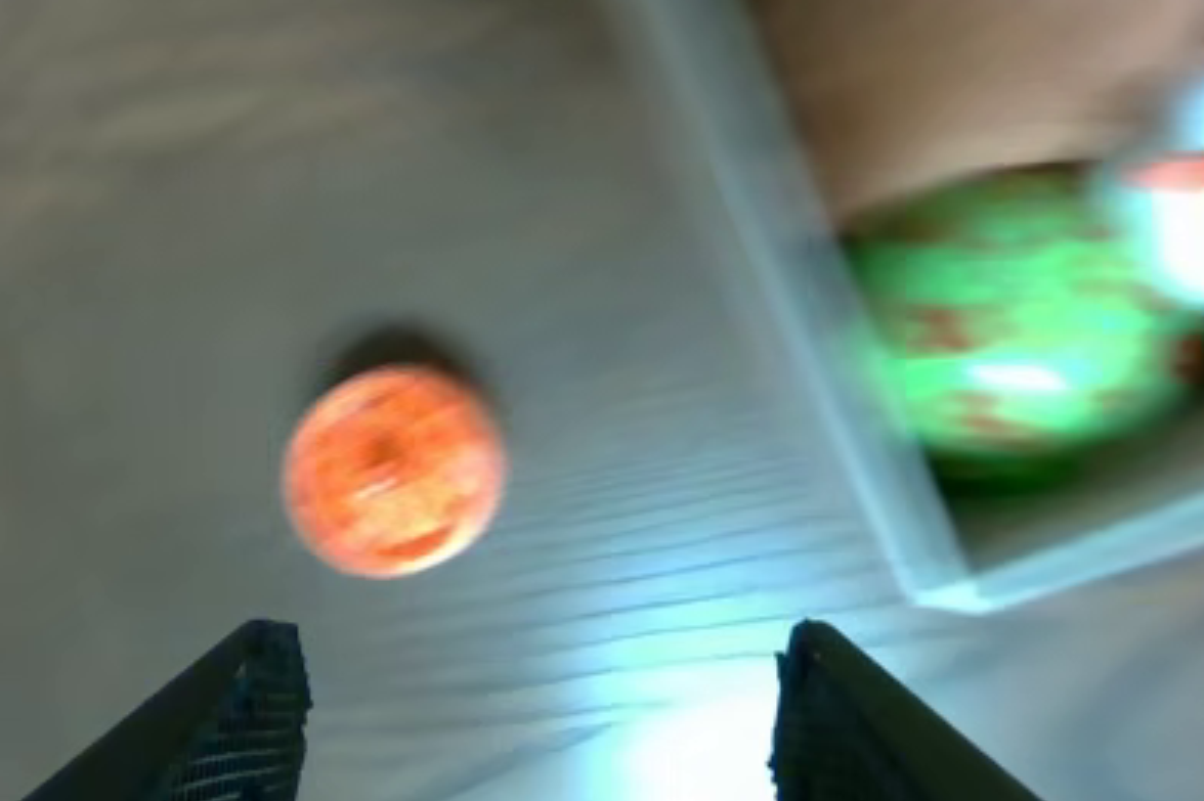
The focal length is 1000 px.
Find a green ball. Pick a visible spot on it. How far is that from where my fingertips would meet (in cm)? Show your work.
Where the fingertips would meet: pixel (509, 676), depth ~ 9.5 cm
Green ball: pixel (1036, 348), depth ~ 18.1 cm
Forward = object depth - fingertip depth = 18.1 - 9.5 = 8.6 cm
Right of the fingertips ~ 9.5 cm
Down from the fingertips ~ -2.9 cm
Straight-line distance = sqrt(forward**2 + right**2 + down**2) = sqrt(8.6**2 + 9.5**2 + (-2.9)**2) = 13.1 cm
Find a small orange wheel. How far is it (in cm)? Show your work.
Pixel: (394, 471)
Edge pixels: (292, 522), (490, 423)
Apparent size = sqrt((490 - 292)**2 + (522 - 423)**2) = 221 px
Physical size ~ 5.7 cm
Distance = focal length * physical size / apparent size = 1000 * 5.7 / 221 = 25.8 cm
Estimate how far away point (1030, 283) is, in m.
0.18
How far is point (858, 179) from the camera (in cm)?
18.9
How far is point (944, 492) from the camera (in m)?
0.20
